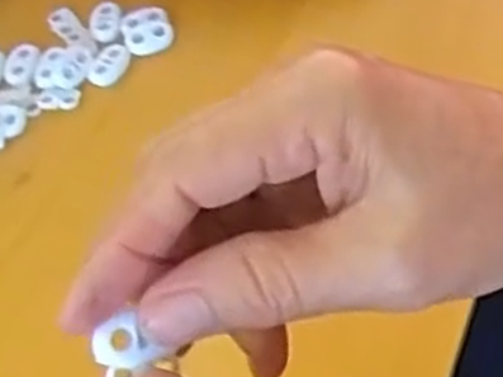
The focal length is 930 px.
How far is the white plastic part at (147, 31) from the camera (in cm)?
44.1
